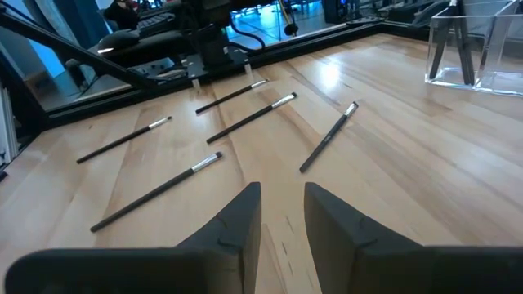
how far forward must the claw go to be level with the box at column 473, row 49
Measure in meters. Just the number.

0.198

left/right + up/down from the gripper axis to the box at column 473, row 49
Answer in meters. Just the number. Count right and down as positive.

[0.214, -0.056]

